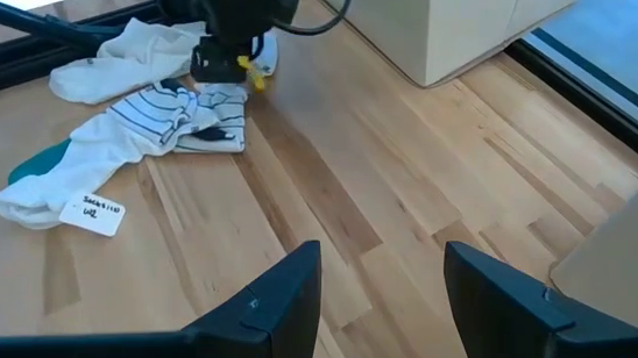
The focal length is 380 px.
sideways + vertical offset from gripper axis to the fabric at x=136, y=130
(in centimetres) Move the gripper 26.6 centimetres left and 3.1 centimetres down.
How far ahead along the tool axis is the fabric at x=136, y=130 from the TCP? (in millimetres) Around 336 millimetres to go.
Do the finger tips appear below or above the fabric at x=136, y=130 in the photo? The finger tips appear below the fabric at x=136, y=130 in the photo.
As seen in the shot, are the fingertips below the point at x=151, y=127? Yes.
